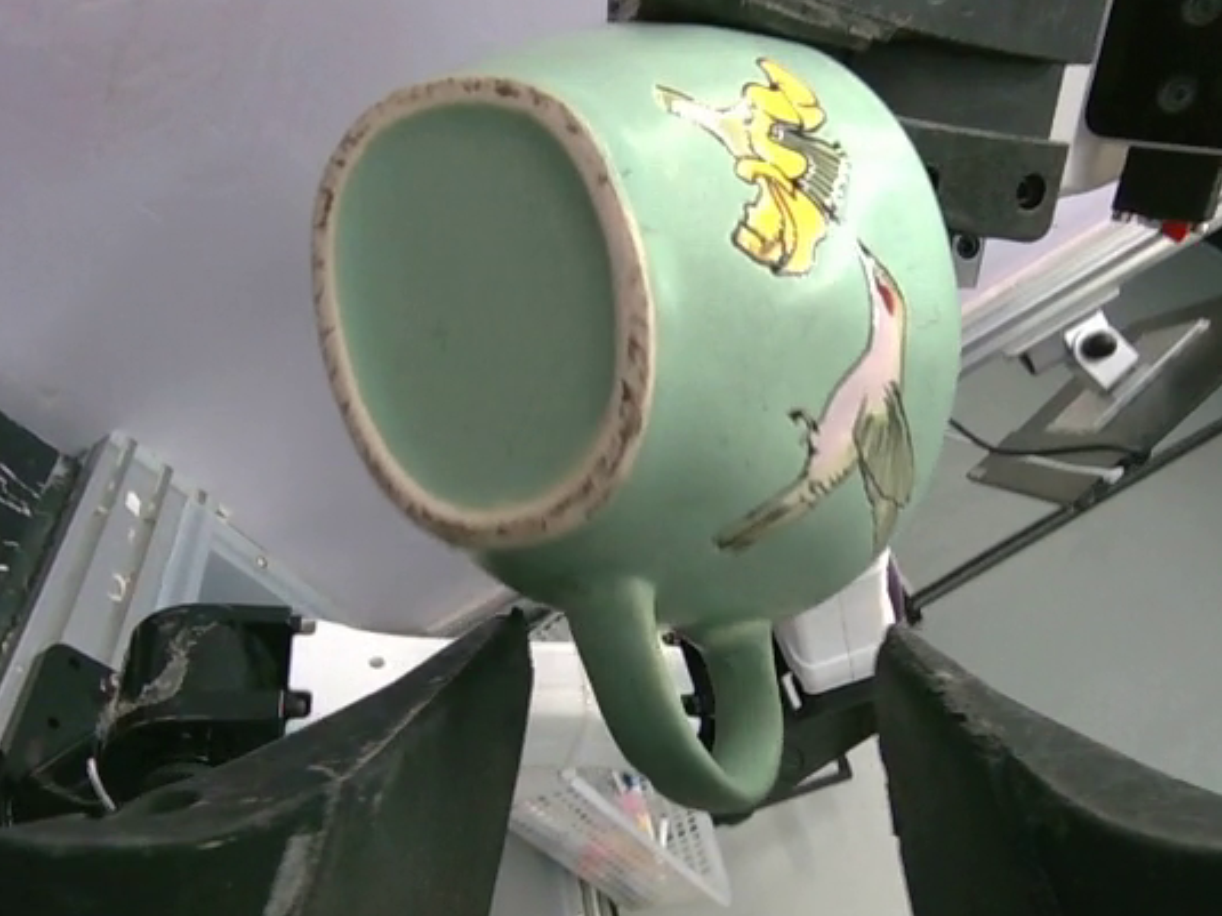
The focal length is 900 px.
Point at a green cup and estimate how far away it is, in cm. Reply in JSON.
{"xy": [681, 410], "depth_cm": 9.2}
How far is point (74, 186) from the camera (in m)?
0.495
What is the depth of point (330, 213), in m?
0.095
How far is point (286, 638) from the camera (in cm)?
39.9
